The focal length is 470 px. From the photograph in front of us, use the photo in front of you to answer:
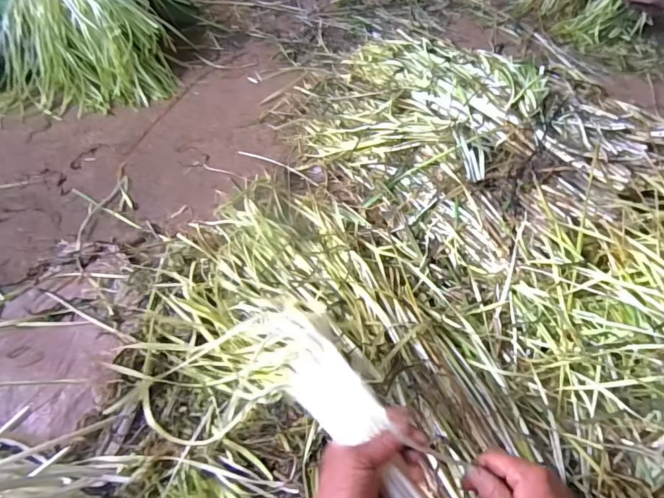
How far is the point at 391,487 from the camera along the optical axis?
374mm

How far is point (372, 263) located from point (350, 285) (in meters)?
0.07

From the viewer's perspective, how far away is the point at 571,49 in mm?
1304

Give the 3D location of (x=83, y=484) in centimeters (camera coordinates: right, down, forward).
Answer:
(-28.1, 26.7, 59.5)

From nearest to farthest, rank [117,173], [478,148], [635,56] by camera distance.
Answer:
[478,148] → [117,173] → [635,56]

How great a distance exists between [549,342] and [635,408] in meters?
0.12

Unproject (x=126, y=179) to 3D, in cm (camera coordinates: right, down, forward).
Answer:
(-41.1, -14.4, 98.6)

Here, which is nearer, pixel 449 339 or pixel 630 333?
pixel 630 333

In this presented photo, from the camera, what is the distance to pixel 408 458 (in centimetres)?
39.0

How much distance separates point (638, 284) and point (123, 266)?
781mm

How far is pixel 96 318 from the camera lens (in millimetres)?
774

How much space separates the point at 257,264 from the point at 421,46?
2.075 feet

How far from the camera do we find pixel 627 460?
20.03 inches

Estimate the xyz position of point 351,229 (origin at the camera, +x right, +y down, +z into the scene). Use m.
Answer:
(0.039, -0.037, 0.850)

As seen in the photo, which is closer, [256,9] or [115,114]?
[115,114]

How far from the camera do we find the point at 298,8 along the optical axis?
144.1 cm

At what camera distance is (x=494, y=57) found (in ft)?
2.96

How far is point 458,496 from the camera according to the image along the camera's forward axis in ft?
1.72

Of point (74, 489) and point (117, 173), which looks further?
point (117, 173)

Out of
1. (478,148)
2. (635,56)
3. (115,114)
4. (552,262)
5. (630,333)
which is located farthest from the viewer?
(635,56)

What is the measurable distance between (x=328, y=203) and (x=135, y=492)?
1.700 feet

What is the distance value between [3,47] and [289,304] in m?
0.92

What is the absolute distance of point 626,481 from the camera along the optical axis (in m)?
0.49
